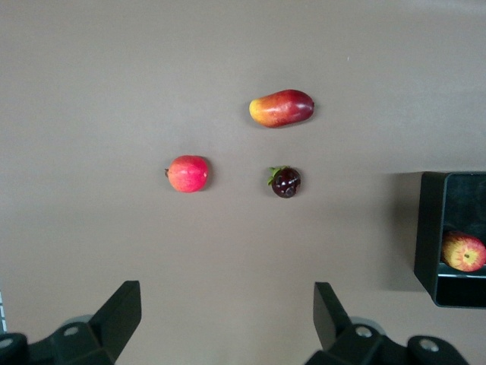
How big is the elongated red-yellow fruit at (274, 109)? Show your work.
Physical size ≈ 11.8 cm
Endpoints: (251, 116), (312, 100)
Size in the image = √((312 - 251)² + (116 - 100)²) = 63 px
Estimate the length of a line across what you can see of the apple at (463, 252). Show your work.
Physical size ≈ 7.0 cm
Endpoints: (462, 271), (465, 233)
Size in the image = √((465 - 462)² + (271 - 233)²) = 38 px
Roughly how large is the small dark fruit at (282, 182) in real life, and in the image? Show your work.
Physical size ≈ 6.3 cm
Endpoints: (268, 182), (300, 182)
Size in the image = 300 - 268 = 32 px
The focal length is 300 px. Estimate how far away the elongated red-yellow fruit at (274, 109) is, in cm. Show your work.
Depth = focal length · physical size / size in the image = 300 · 11.8 / 63 = 56.2 cm
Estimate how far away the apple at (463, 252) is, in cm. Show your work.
Depth = focal length · physical size / size in the image = 300 · 7.0 / 38 = 55.3 cm
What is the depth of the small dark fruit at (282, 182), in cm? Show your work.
Depth = focal length · physical size / size in the image = 300 · 6.3 / 32 = 59.1 cm
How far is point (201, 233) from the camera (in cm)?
66.0
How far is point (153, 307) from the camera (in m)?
0.703
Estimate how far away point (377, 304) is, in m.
0.638
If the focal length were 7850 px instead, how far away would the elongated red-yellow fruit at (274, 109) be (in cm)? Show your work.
Depth = focal length · physical size / size in the image = 7850 · 11.8 / 63 = 1470.3 cm
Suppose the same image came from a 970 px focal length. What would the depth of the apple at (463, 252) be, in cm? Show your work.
Depth = focal length · physical size / size in the image = 970 · 7.0 / 38 = 178.7 cm
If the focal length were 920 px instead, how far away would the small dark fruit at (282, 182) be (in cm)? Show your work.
Depth = focal length · physical size / size in the image = 920 · 6.3 / 32 = 181.1 cm
